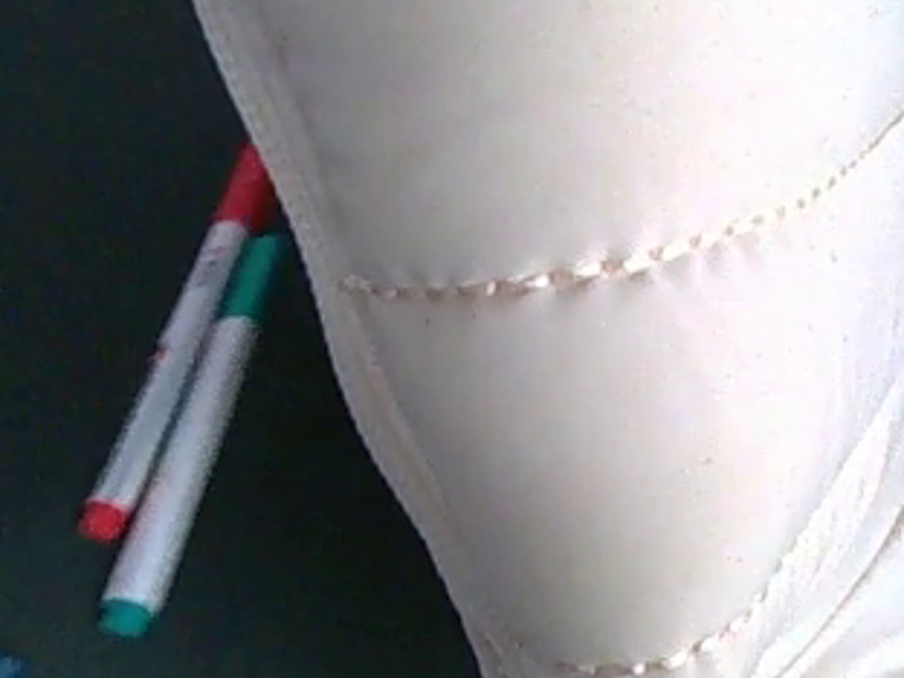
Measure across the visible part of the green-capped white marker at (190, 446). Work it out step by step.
Physical span ≈ 12.5 cm
Opposite edges: (119, 637), (270, 235)
Apparent span = sqrt((270 - 119)^2 + (637 - 235)^2) = 429 px
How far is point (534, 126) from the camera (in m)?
0.069
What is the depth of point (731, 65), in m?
0.073
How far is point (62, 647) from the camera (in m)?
0.283
